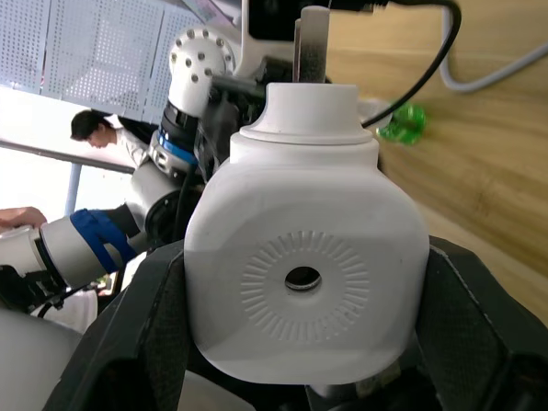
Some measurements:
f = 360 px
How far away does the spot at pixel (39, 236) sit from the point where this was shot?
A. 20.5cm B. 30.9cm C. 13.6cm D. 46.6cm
B. 30.9cm
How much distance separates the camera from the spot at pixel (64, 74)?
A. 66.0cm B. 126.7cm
B. 126.7cm
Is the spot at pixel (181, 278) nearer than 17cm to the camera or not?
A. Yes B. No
A. Yes
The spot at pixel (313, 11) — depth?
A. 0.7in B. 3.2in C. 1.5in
B. 3.2in
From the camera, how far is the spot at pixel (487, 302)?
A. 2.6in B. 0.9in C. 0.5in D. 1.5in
A. 2.6in
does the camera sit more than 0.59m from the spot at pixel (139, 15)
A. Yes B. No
A. Yes
